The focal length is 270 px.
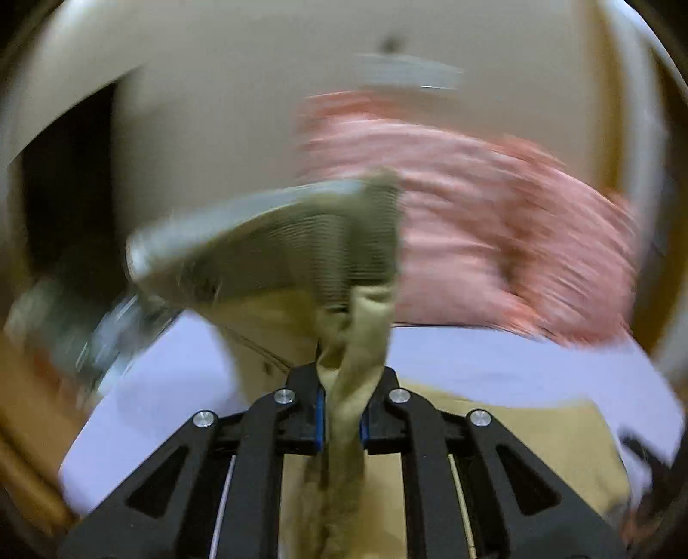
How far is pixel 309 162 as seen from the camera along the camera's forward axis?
1.645 feet

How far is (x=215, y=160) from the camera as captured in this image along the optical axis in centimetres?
55.2

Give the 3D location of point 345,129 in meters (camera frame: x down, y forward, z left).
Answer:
(-0.299, 0.458, -0.004)

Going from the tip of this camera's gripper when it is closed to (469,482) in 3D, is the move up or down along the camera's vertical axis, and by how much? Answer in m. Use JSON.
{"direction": "down", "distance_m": 0.022}

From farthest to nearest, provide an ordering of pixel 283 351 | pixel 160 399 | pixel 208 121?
pixel 208 121
pixel 160 399
pixel 283 351

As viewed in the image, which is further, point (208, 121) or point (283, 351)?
point (208, 121)

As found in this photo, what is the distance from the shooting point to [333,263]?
8.7cm

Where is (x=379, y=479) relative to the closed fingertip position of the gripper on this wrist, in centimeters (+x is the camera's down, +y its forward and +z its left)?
(11.0, 2.2, -2.7)

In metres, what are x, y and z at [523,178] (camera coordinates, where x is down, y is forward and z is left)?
(-0.234, 0.462, -0.409)

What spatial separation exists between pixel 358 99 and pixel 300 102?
0.131m

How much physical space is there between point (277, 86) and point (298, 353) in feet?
2.018

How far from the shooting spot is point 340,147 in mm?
459

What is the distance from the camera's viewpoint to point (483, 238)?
49.9cm

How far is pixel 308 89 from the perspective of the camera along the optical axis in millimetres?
478

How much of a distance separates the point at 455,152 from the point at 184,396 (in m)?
0.591

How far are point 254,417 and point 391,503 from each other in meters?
0.156

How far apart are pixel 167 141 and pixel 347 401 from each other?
77.7 cm

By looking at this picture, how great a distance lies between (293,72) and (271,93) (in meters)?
0.071

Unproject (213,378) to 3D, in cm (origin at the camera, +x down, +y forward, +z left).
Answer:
(11.5, 27.4, 15.5)

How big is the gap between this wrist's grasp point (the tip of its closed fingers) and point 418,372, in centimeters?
23.0

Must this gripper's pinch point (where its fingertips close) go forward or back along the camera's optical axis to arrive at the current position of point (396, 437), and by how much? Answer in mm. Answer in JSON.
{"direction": "back", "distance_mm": 63}

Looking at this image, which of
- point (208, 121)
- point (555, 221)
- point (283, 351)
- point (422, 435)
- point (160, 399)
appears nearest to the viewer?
point (422, 435)

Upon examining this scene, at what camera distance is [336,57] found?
1.442ft

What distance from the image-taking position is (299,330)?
0.381ft

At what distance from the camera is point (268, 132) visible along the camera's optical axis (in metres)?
0.524

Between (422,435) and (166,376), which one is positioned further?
(166,376)

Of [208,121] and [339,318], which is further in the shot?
[208,121]
